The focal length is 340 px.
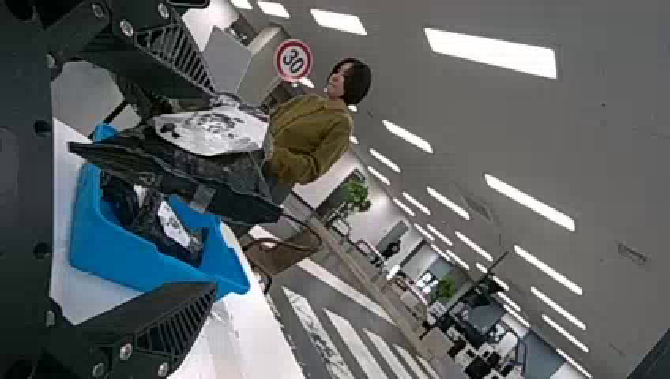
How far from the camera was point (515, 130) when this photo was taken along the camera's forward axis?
342.2cm

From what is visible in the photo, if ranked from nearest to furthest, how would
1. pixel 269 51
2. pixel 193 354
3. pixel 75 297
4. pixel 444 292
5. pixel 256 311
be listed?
pixel 75 297 → pixel 193 354 → pixel 256 311 → pixel 269 51 → pixel 444 292

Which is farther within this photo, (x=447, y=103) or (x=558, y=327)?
(x=558, y=327)

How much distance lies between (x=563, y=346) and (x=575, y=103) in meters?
6.804

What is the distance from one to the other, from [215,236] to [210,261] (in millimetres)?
54

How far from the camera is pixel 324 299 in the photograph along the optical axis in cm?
422.7

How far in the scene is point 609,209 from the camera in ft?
10.573

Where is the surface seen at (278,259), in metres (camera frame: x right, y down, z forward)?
(-0.375, 0.440, 2.098)

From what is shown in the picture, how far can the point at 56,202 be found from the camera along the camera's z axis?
1.467 ft

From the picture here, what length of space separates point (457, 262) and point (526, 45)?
578.1cm

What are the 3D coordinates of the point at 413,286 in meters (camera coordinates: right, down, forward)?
(1.496, 2.030, 7.036)

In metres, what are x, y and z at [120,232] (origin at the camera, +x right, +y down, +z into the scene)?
(-0.242, 0.050, 0.376)

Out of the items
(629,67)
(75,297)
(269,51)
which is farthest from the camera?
(269,51)

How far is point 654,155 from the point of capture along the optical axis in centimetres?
235.0

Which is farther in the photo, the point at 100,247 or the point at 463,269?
the point at 463,269

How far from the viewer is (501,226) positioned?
6017 millimetres

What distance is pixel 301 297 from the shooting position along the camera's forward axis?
3.519m

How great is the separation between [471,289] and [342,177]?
336.7 cm

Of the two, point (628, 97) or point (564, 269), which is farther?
point (564, 269)

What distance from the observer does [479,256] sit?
7.460m

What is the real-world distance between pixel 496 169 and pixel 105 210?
4619 mm

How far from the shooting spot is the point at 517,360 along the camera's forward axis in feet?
23.635

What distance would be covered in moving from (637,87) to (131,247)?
2726 millimetres
